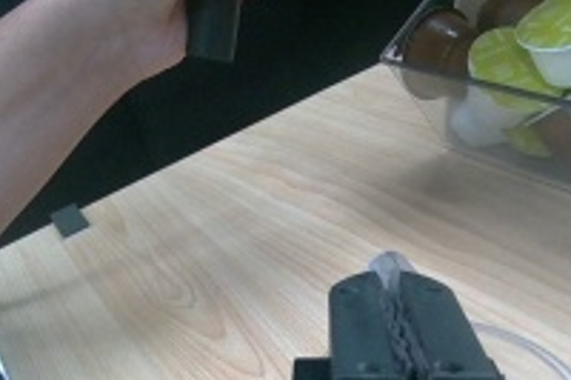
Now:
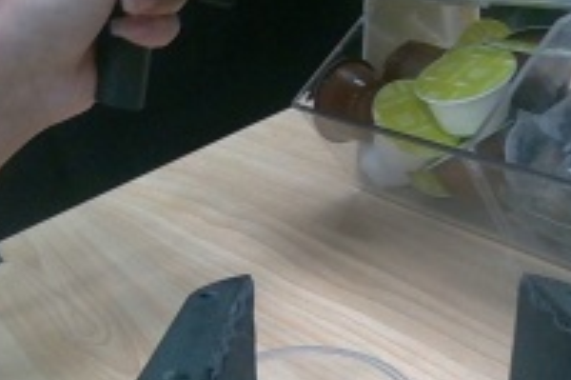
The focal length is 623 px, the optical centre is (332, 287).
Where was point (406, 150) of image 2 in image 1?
[504, 103]
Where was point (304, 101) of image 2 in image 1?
[391, 55]
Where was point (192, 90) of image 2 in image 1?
[268, 55]
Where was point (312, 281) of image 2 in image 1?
[400, 245]
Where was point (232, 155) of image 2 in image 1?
[313, 117]
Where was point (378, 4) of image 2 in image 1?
out of view
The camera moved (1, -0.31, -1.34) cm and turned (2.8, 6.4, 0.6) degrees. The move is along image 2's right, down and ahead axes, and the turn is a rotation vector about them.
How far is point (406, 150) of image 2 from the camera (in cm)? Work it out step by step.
In image 1: (504, 103)
Lens distortion: small
Without the rotation = (504, 103) rotated by (-2.8, -6.4, -0.6) degrees = (428, 138)
Disparity in x = 428 - 406 = 22 px
Pixels from centre = 428 - 332 = 96 px
Depth = (focal length * move right - pixels from centre * move ahead) / disparity = (623 * 1 - 96 * (-1.34)) / 22 = (623 - (-128.64)) / 22 = 751.64 / 22 = 34.2 cm
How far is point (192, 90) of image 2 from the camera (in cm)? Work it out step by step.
In image 1: (268, 55)
Lens distortion: small
Without the rotation = (268, 55) rotated by (-2.8, -6.4, -0.6) degrees = (196, 86)
Disparity in x = 196 - 192 = 4 px, too small to triangulate
Estimated depth ~ 114.4 cm
